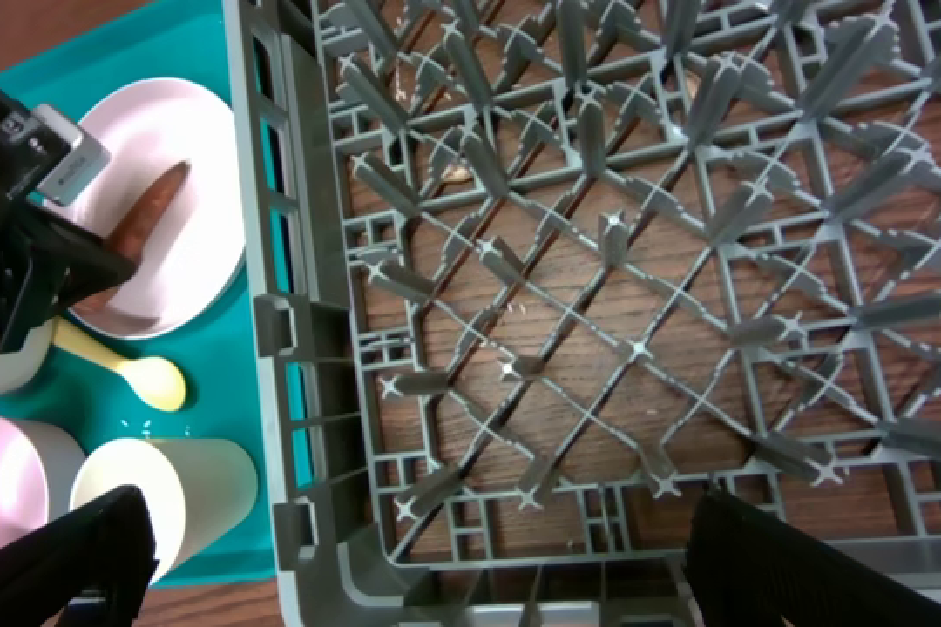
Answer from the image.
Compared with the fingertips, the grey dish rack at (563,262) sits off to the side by 7.9 centimetres right.
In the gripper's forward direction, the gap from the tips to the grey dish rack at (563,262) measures 22.6 centimetres.
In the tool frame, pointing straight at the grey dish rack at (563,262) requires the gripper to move down.
